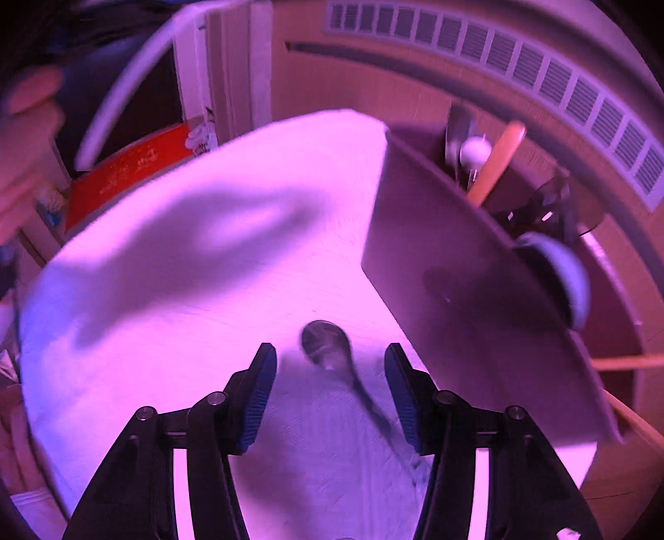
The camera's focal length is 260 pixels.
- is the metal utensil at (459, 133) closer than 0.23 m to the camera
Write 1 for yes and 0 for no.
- 1
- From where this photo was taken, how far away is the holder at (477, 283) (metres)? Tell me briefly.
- Close to 0.093 m.
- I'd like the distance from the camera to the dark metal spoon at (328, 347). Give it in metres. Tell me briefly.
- It's about 0.163 m away.
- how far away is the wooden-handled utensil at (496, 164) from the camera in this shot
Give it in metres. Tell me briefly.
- The wooden-handled utensil at (496, 164) sits about 0.107 m away.
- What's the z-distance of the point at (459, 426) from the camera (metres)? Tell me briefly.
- The point at (459, 426) sits about 0.062 m away.
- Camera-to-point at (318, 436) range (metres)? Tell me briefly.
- The point at (318, 436) sits about 0.133 m away.
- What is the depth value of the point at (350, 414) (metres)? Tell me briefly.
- That's 0.141 m.
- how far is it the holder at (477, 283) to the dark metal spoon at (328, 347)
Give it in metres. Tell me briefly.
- 0.103 m
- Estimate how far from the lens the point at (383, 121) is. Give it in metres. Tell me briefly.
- That's 0.362 m.
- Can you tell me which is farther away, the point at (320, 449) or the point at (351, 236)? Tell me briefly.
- The farther one is the point at (351, 236).
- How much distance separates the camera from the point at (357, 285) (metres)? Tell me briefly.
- About 0.190 m.
